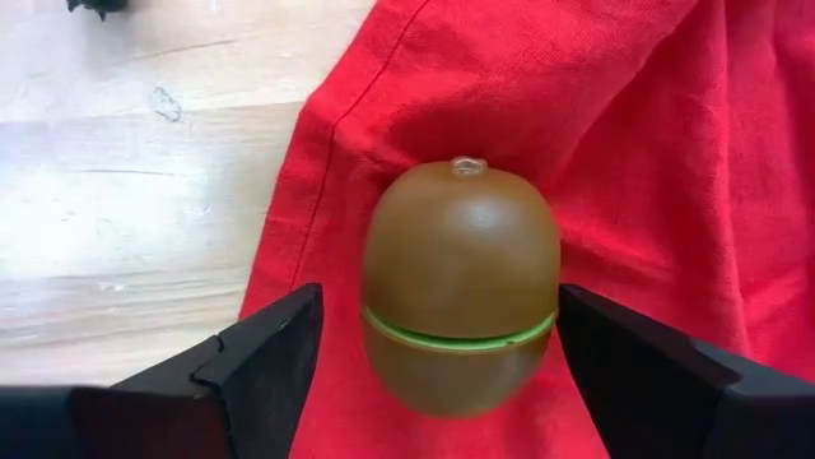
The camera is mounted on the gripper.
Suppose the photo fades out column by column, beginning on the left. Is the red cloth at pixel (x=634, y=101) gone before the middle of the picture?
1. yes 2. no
2.
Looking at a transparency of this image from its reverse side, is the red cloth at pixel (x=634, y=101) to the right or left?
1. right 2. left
2.
